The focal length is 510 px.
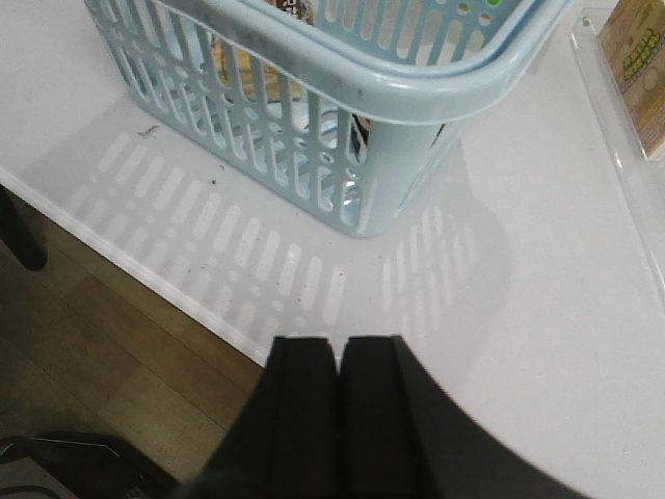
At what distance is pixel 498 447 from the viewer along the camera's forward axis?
74 mm

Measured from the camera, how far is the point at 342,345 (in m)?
0.347

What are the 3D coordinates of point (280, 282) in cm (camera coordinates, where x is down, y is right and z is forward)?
(3.2, -3.5, 36.6)

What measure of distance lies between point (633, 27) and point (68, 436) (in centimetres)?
111.5

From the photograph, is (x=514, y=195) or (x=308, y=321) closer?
(x=308, y=321)

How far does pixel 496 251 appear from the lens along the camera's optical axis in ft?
1.290

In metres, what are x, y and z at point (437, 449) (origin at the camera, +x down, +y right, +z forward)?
(0.030, 0.015, 0.072)

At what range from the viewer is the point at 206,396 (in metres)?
1.066

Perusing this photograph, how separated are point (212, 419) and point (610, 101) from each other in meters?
0.902

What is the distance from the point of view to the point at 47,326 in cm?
111.5

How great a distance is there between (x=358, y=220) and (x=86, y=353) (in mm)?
946

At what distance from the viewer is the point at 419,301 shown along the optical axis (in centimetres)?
36.7

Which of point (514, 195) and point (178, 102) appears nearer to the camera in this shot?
point (178, 102)

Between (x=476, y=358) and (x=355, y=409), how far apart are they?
0.934 feet

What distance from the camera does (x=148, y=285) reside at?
1.174ft

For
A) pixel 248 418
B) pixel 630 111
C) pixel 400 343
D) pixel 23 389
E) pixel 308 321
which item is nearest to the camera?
pixel 248 418

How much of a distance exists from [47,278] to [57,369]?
0.725 feet

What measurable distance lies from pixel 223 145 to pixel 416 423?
1.117 feet

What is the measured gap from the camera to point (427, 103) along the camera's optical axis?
0.700ft

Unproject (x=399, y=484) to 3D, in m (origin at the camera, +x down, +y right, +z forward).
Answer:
(0.034, 0.010, 0.070)

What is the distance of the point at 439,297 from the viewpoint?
370 millimetres

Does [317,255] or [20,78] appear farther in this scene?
[20,78]

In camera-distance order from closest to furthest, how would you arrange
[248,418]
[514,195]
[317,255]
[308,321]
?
1. [248,418]
2. [308,321]
3. [317,255]
4. [514,195]
